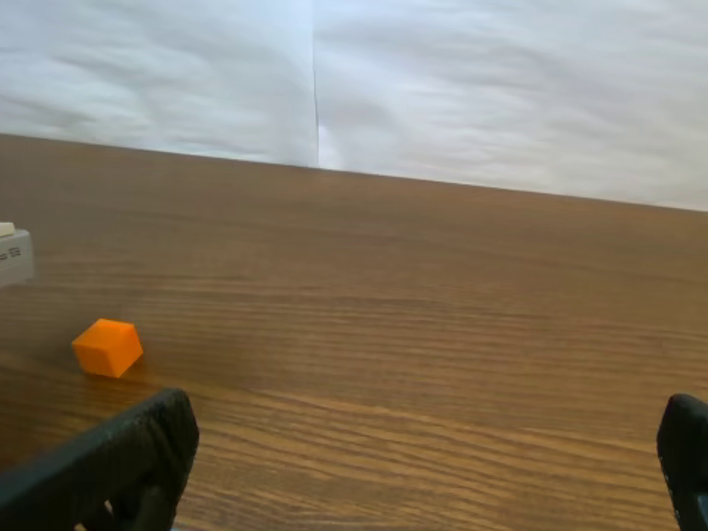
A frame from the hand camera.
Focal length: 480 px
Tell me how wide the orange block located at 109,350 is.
0.04 metres.

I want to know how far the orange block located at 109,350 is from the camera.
0.31 metres.

